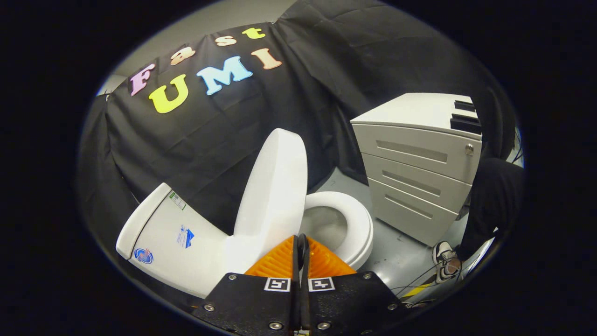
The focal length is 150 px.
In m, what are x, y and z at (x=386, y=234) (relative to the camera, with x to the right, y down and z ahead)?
(0.405, 0.331, 0.604)

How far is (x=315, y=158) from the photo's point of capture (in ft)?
4.16

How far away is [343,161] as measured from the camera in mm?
1265

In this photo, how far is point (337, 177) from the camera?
4.154ft

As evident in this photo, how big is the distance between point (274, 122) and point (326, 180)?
69.2cm

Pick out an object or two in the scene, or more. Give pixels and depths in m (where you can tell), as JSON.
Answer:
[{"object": "white three-drawer pedestal cabinet", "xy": [419, 172], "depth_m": 0.334}, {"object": "black-and-white sneaker", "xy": [445, 261]}, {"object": "smooth grey floor", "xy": [401, 256], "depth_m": 0.463}, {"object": "black cloth wall", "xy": [261, 121], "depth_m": 1.000}]

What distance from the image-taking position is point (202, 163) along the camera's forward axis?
0.85 meters

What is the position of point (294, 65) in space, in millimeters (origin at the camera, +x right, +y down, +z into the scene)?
(-75, -1070, 983)

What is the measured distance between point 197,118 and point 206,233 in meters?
0.85

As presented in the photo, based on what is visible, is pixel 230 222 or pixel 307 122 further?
pixel 307 122

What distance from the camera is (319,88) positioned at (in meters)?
1.07

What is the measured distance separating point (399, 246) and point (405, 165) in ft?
1.47

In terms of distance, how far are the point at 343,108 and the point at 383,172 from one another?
0.78 meters

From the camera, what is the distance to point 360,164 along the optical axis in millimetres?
1168

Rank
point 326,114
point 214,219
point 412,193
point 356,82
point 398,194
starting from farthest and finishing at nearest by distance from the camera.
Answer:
point 326,114, point 214,219, point 356,82, point 398,194, point 412,193

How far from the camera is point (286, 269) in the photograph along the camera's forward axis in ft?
0.28

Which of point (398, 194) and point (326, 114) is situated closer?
point (398, 194)

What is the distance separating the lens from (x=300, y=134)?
3.798ft
